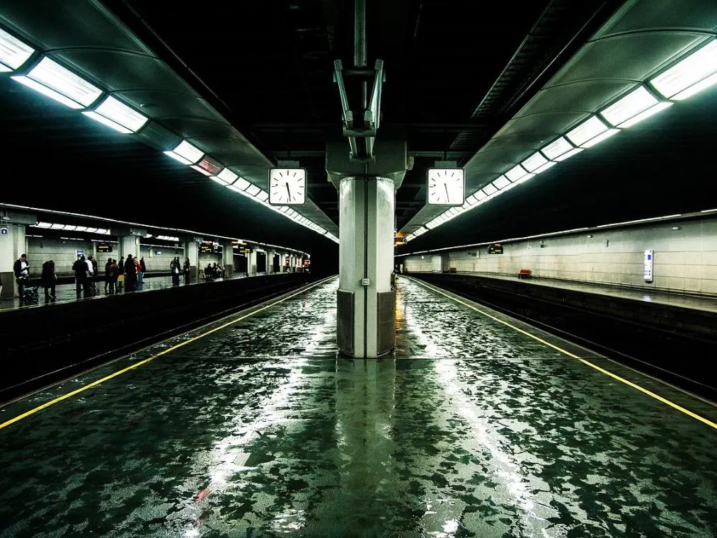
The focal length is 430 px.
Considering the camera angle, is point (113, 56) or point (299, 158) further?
point (299, 158)

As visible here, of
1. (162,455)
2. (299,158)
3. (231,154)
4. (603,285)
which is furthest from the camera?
(603,285)

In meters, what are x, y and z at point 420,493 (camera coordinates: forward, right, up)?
(3.39, 0.49, -1.76)

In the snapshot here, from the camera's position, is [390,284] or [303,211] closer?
[390,284]

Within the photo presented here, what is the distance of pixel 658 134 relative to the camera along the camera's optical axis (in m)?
8.67

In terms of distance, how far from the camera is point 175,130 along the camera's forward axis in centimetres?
793

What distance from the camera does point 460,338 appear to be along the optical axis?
35.3ft

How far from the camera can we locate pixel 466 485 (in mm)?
3516

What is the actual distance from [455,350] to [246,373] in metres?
4.43

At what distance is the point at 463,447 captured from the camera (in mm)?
4256

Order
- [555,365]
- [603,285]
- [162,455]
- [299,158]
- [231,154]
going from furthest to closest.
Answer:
1. [603,285]
2. [299,158]
3. [231,154]
4. [555,365]
5. [162,455]

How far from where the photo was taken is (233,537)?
286 cm

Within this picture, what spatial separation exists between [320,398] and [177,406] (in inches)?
72.0

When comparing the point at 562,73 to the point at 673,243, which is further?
the point at 673,243

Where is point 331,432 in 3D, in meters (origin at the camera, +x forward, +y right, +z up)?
(4.60, -0.29, -1.74)

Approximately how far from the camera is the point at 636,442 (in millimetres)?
4405

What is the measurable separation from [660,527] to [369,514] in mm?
1998

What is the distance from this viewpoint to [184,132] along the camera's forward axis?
26.6 ft

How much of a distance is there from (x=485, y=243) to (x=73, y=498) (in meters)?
39.0

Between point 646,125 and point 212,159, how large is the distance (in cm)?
912

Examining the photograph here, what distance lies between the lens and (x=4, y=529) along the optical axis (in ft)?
9.62

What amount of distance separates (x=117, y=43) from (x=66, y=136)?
5516mm

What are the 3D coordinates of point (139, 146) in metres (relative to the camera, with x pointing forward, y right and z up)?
(9.80, -4.96, 2.79)
